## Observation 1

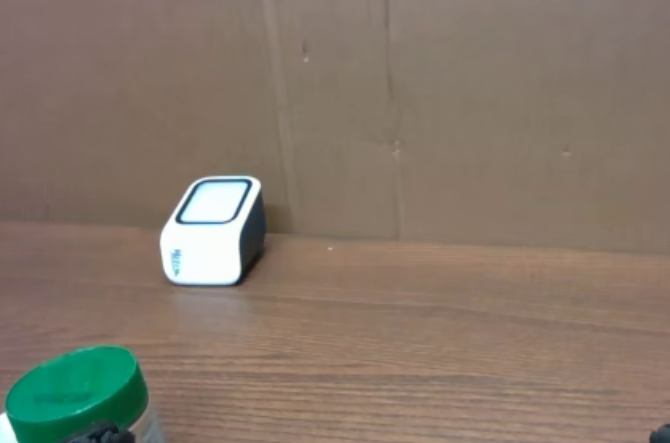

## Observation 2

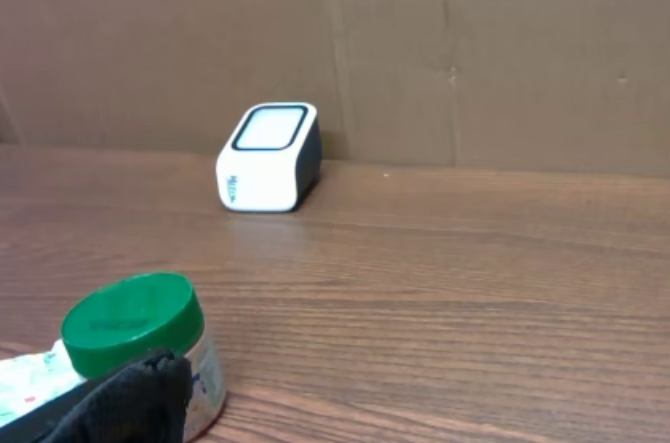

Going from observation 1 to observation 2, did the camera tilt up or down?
down
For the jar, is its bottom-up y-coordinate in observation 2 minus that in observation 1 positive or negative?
positive
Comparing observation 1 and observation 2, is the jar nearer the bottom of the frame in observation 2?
no
